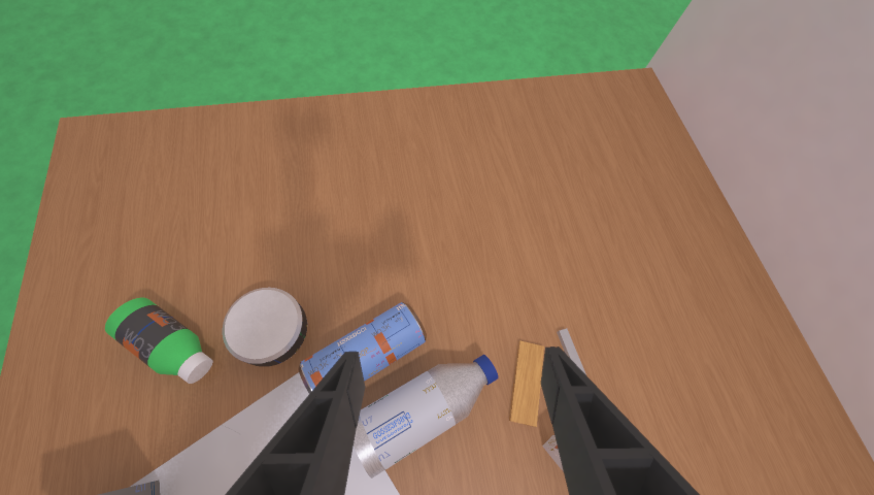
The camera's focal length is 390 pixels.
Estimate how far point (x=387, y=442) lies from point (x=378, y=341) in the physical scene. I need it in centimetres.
Roughly 9.6 cm.
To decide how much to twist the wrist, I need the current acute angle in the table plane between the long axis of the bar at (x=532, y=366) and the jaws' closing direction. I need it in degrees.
Roughly 77°.
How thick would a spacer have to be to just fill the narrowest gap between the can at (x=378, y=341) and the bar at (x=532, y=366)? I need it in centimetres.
Roughly 11.3 cm.
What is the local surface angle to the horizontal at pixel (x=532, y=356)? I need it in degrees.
Roughly 0°.
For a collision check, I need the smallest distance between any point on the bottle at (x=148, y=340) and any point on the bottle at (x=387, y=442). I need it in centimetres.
Roughly 16.1 cm.
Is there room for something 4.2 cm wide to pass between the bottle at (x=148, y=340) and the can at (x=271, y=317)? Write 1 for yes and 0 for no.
0
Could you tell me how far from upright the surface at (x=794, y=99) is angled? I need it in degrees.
Roughly 0°.
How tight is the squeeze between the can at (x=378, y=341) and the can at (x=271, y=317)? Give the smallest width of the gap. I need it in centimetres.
Roughly 1.9 cm.
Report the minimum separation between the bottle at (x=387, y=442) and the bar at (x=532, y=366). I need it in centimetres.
Roughly 3.1 cm.
